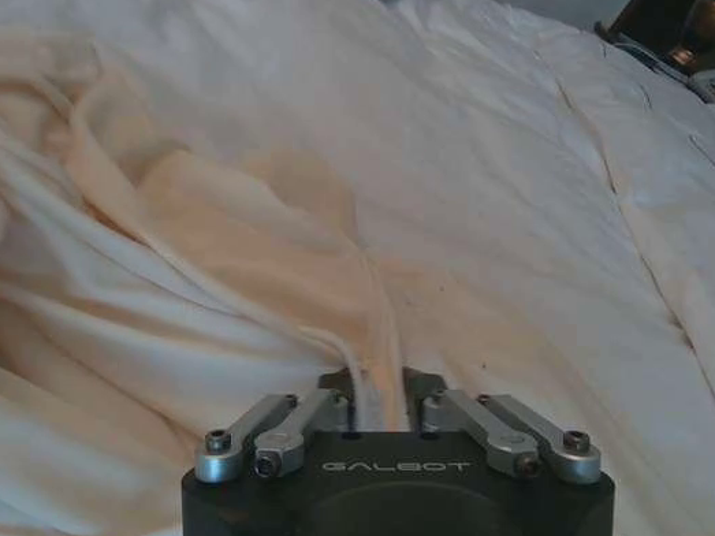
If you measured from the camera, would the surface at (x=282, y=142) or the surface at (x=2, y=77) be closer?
the surface at (x=2, y=77)
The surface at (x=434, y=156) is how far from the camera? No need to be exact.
about 518 mm
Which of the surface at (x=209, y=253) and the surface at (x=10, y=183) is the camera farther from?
the surface at (x=209, y=253)
